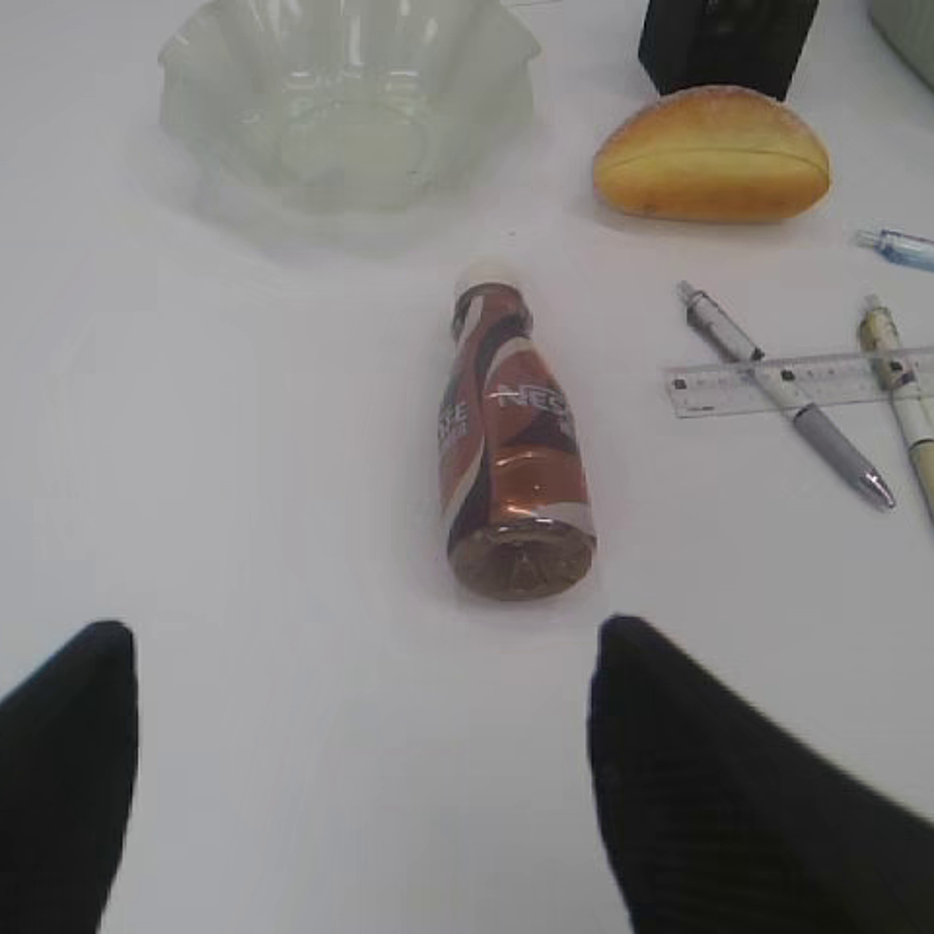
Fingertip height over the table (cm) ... 23.3
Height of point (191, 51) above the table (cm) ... 5.0
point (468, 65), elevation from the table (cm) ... 2.7
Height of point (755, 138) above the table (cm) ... 5.5
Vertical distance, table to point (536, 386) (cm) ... 5.2
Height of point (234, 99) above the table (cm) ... 1.9
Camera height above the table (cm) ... 34.7
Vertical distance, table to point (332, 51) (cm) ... 2.1
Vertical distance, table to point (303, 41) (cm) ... 2.7
